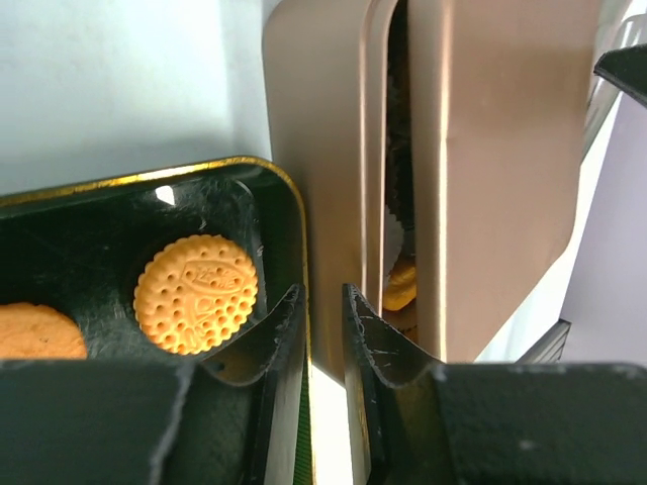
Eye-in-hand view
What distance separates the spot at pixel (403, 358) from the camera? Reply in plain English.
About 79 millimeters from the camera.
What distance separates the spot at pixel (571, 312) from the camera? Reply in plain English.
About 716 millimeters from the camera.
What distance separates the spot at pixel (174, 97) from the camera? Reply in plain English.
About 138 millimeters from the camera.
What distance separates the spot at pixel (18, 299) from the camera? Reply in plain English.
About 121 millimeters from the camera.
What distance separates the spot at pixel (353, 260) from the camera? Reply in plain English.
About 152 millimeters from the camera.
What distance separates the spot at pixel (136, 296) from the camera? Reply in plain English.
About 140 millimeters from the camera.
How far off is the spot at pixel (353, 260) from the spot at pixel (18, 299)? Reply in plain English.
~110 millimeters
